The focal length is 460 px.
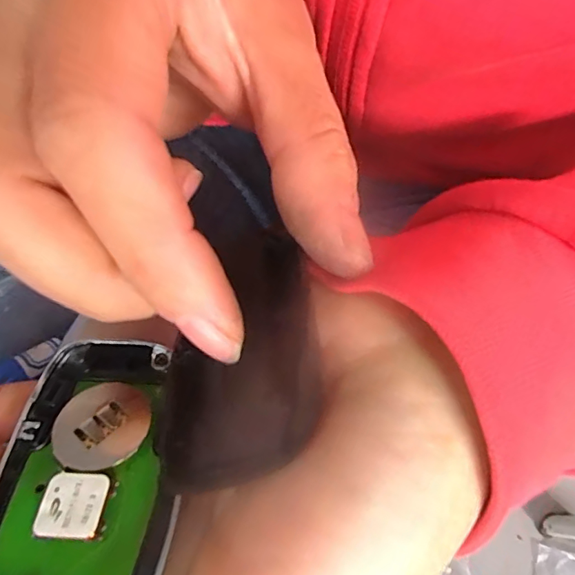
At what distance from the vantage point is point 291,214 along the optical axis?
88mm

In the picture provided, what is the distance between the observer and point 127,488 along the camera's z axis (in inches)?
3.51

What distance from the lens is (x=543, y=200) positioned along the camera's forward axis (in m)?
0.099

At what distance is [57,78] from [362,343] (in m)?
0.064

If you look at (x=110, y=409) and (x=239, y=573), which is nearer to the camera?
(x=239, y=573)

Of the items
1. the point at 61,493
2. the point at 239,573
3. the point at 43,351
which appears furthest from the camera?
the point at 43,351

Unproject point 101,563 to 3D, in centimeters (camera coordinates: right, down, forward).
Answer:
(-3.3, 4.9, 8.0)

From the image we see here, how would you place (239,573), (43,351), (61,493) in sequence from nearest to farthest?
(239,573) → (61,493) → (43,351)

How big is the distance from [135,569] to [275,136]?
8.4 centimetres

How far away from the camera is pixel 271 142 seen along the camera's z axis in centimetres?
9.3

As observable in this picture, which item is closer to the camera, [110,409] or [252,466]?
[252,466]

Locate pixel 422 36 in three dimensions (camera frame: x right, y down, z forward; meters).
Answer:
(0.040, -0.074, 0.140)

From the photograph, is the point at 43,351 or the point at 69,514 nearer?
the point at 69,514

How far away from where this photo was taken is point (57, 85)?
0.067m

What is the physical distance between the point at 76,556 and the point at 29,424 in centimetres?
3.0

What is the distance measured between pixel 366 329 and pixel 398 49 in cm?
10.2

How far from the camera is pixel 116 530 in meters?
0.084

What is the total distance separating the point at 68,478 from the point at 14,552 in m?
0.014

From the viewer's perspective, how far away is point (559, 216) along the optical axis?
0.096m

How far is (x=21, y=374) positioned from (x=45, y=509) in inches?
3.10

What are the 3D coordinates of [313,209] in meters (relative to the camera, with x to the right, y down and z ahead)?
(0.005, -0.014, 0.085)

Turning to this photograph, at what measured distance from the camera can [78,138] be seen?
2.62 inches

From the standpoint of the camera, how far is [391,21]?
0.457ft
